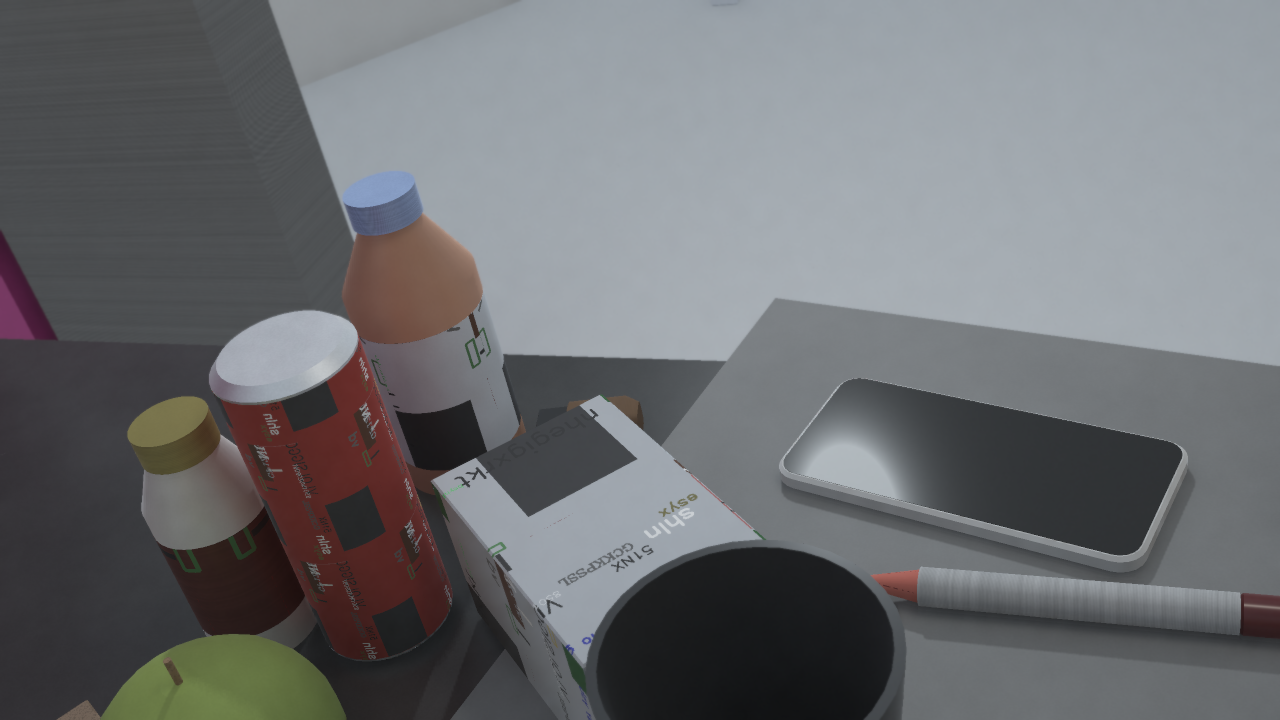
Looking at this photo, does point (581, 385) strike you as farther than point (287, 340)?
Yes

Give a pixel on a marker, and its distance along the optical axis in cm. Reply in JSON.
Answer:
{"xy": [1089, 600], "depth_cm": 46.4}

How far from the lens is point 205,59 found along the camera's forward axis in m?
1.477

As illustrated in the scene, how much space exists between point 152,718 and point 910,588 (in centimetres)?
25.9

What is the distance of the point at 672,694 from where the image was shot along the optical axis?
396mm

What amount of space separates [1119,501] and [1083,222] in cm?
189.6

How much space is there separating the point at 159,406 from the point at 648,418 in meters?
0.217

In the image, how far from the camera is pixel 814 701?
0.405m

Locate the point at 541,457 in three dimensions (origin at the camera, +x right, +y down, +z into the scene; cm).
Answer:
(-3.6, 3.6, 49.3)

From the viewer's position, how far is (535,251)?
8.429 ft

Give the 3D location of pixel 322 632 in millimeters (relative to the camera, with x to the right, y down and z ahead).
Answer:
(-124, 106, 528)

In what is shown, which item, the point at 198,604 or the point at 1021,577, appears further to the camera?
the point at 198,604

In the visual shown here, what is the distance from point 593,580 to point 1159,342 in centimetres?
173.9

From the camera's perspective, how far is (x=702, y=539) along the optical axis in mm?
441

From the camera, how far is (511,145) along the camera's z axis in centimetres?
298.5

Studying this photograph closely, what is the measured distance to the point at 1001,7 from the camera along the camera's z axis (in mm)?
3097

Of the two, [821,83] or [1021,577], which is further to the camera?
[821,83]

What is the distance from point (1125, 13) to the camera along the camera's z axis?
115.90 inches
